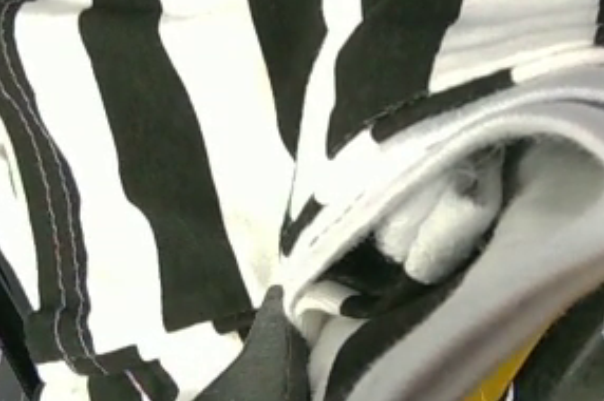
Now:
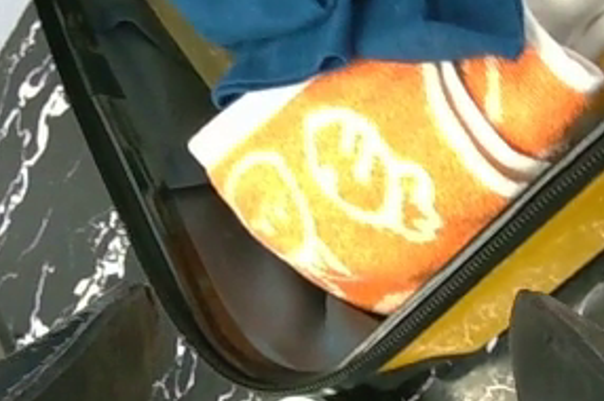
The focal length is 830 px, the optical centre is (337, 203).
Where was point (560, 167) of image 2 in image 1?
hidden
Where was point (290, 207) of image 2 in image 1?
hidden
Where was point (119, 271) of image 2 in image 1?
out of view
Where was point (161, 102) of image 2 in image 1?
hidden
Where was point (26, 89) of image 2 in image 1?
out of view
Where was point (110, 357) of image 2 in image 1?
on the gripper
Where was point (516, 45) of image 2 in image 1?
out of view
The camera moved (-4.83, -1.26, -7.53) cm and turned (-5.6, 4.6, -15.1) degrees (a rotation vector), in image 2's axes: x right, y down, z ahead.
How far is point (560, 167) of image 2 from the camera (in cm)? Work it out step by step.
In image 1: hidden, so can't triangulate
Depth ~ 23.1 cm
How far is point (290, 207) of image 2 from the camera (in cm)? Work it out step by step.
In image 1: hidden, so can't triangulate
Depth ~ 30.7 cm
